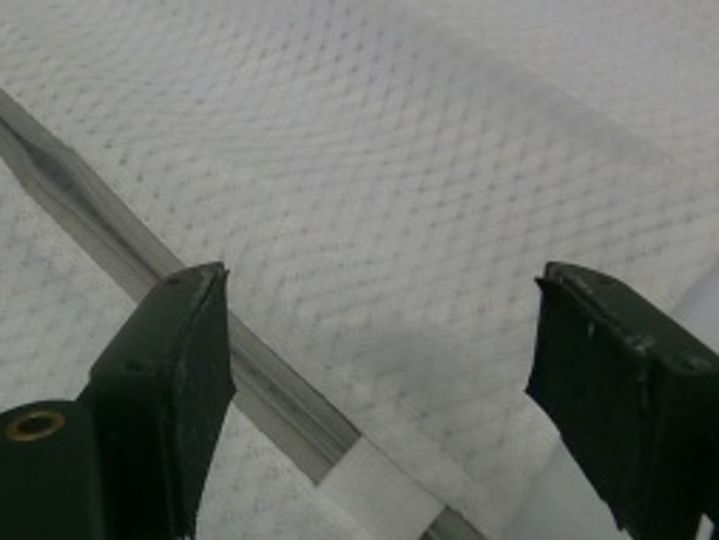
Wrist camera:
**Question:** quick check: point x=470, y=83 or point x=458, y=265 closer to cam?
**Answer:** Point x=458, y=265 sits closer.

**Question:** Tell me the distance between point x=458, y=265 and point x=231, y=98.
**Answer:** Estimated: 9.0 centimetres.

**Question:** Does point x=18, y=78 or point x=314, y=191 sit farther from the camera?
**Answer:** Point x=18, y=78, by depth.

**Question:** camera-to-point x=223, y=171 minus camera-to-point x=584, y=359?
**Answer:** 9.3 centimetres, approximately.

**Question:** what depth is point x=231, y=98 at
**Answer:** Depth: 19.3 centimetres.

